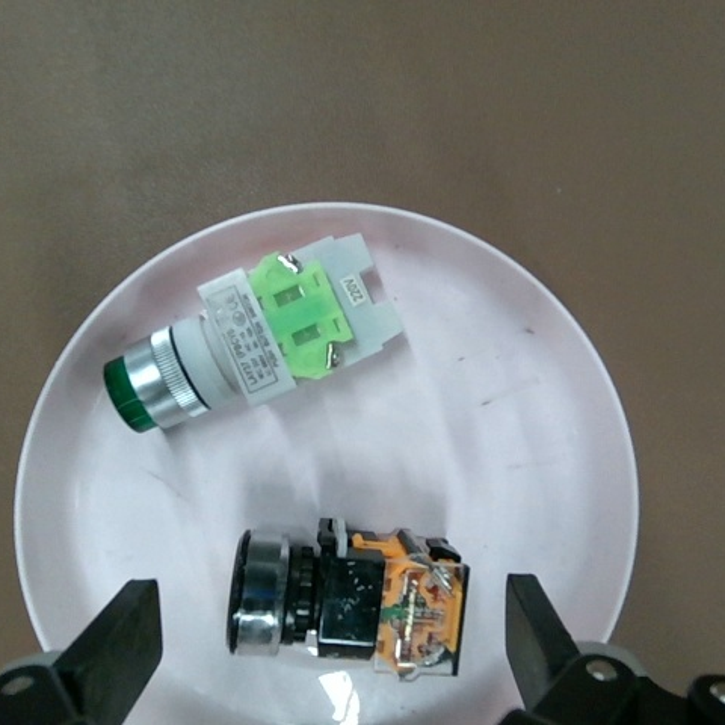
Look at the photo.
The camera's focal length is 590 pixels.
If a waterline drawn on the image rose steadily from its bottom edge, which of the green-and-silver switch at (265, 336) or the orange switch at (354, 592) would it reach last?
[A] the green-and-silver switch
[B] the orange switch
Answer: [A] the green-and-silver switch
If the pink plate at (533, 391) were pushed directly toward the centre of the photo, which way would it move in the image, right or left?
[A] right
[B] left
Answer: [B] left
